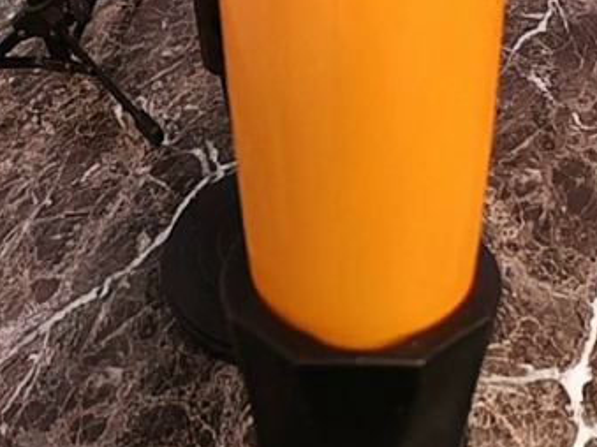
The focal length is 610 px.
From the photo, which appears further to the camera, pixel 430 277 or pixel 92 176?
pixel 92 176

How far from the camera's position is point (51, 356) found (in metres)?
0.279

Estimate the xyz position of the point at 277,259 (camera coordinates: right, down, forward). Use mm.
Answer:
(-2, 4, 69)

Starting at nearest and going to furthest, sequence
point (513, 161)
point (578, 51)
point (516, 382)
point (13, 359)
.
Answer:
point (516, 382)
point (13, 359)
point (513, 161)
point (578, 51)

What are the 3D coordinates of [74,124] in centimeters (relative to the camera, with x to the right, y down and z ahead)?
(-14.7, -6.7, 37.6)

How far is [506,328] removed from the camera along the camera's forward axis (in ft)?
0.883

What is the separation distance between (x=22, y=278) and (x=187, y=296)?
0.340 feet

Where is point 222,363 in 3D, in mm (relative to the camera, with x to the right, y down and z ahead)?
(-35, 64, 270)

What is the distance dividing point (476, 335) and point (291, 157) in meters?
0.033

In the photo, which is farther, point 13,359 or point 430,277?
point 13,359

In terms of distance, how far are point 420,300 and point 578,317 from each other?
0.237 meters

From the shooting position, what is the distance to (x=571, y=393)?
9.70 inches

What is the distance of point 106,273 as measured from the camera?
305mm

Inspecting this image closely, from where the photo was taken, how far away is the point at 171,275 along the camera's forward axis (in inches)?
11.38

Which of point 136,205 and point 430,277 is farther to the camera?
point 136,205

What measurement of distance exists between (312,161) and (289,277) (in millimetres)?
15

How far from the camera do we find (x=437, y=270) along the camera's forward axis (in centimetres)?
6.8

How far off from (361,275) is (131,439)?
0.222m

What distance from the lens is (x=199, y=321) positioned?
27.0cm

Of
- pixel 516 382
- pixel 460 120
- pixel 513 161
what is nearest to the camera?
pixel 460 120

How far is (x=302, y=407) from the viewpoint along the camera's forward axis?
0.073 meters

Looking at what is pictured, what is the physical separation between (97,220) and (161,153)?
0.056m

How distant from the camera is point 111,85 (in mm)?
356
